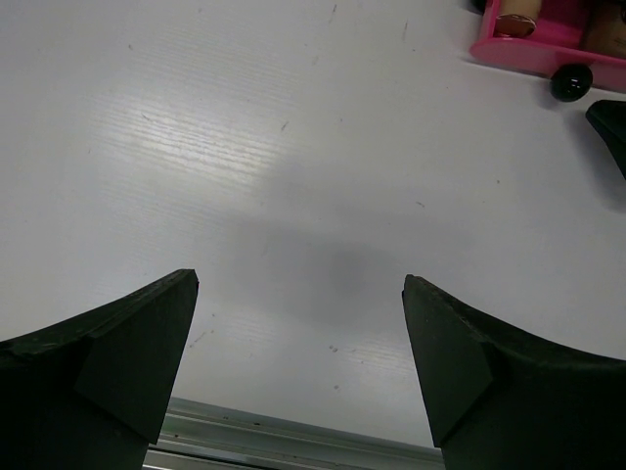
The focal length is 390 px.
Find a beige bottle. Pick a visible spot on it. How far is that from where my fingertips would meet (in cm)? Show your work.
Where the fingertips would meet: pixel (297, 281), depth: about 14.9 cm
Beige bottle: pixel (518, 15), depth: about 29.2 cm
Forward = object depth - fingertip depth = 29.2 - 14.9 = 14.3 cm
Right of the fingertips: about 16.4 cm
Down from the fingertips: about -18.8 cm
Straight-line distance = sqrt(forward^2 + right^2 + down^2) = sqrt(14.3^2 + 16.4^2 + (-18.8)^2) = 28.8 cm
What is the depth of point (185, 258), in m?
0.344
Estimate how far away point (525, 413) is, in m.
0.064
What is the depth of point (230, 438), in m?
0.384
